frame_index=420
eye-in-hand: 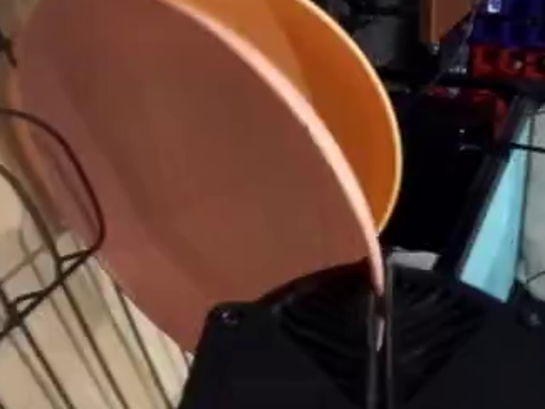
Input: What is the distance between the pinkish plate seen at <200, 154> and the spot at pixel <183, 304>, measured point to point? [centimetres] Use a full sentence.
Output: The distance separating the pinkish plate seen at <200, 154> and the spot at pixel <183, 304> is roughly 7.8 cm.
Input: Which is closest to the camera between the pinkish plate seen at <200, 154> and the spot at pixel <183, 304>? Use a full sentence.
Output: Between the pinkish plate seen at <200, 154> and the spot at pixel <183, 304>, the one more in the foreground is the pinkish plate seen at <200, 154>.
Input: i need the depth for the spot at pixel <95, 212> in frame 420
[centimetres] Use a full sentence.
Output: From the lens, the spot at pixel <95, 212> in frame 420 is about 28.9 cm away.
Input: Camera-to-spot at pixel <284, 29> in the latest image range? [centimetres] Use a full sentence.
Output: The depth of the spot at pixel <284, 29> in the latest image is 25.5 cm.
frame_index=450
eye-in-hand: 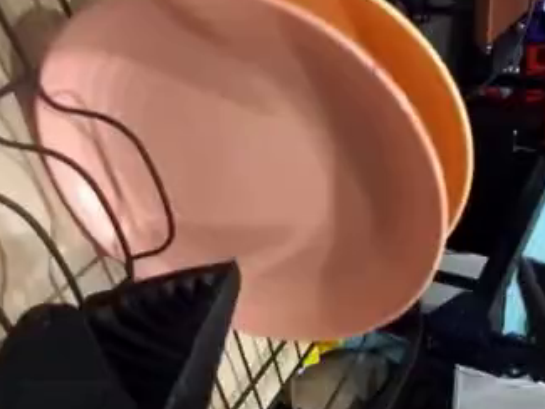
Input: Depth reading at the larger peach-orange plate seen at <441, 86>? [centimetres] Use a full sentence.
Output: The z-distance from the camera to the larger peach-orange plate seen at <441, 86> is 24.1 cm.
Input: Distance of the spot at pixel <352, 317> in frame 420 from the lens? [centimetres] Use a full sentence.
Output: The photo places the spot at pixel <352, 317> in frame 420 at a depth of 16.5 cm.
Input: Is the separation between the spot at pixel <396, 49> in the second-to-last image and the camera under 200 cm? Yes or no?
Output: no
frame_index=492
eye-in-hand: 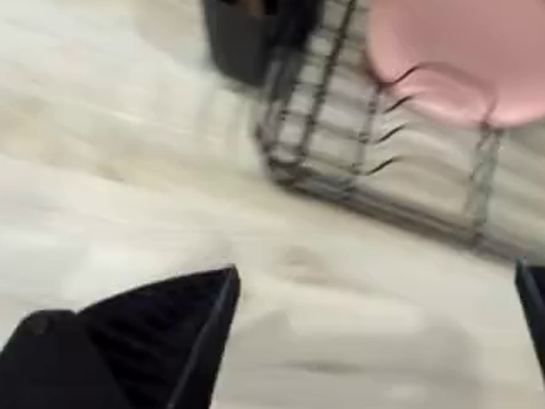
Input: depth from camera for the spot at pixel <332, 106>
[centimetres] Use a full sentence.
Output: The camera sees the spot at pixel <332, 106> at a depth of 49.5 cm.
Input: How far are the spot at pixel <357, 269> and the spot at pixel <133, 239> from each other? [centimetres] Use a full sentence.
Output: A string stretched from the spot at pixel <357, 269> to the spot at pixel <133, 239> would measure 16.3 cm.
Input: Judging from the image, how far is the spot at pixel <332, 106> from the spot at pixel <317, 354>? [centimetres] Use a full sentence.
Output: The spot at pixel <332, 106> and the spot at pixel <317, 354> sit about 19.6 cm from each other.
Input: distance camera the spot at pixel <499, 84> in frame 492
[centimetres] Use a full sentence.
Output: Measured from the camera, the spot at pixel <499, 84> in frame 492 is 49.0 cm away.
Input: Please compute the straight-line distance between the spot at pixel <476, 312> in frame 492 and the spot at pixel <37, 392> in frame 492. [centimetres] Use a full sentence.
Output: Measured point to point, the spot at pixel <476, 312> in frame 492 and the spot at pixel <37, 392> in frame 492 are 39.5 cm apart.
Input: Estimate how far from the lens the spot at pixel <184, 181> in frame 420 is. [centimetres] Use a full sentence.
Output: The spot at pixel <184, 181> in frame 420 lies at roughly 23.2 cm from the camera.
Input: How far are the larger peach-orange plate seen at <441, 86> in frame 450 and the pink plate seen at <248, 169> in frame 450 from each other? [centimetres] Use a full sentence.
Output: The actual distance between the larger peach-orange plate seen at <441, 86> in frame 450 and the pink plate seen at <248, 169> in frame 450 is close to 10.4 cm.
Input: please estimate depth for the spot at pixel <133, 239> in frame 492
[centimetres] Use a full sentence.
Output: Looking through the camera, the spot at pixel <133, 239> in frame 492 is about 44.6 cm away.
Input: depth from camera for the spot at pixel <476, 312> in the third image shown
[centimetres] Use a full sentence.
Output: The distance from the camera to the spot at pixel <476, 312> in the third image shown is 46.9 cm.
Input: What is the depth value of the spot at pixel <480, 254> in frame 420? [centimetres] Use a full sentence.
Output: The camera depth at the spot at pixel <480, 254> in frame 420 is 169.0 cm.
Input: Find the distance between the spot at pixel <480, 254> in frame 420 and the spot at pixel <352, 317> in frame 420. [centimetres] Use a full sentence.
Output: The spot at pixel <480, 254> in frame 420 and the spot at pixel <352, 317> in frame 420 are 163.2 cm apart.
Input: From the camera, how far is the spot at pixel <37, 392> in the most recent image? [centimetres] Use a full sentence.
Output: The distance from the camera to the spot at pixel <37, 392> in the most recent image is 13.9 cm.
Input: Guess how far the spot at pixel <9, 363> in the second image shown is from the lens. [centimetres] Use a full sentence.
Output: From the lens, the spot at pixel <9, 363> in the second image shown is about 14.8 cm away.
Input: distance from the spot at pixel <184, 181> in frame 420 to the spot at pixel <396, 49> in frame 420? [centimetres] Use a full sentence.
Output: The distance from the spot at pixel <184, 181> in frame 420 to the spot at pixel <396, 49> in frame 420 is 330.7 cm.
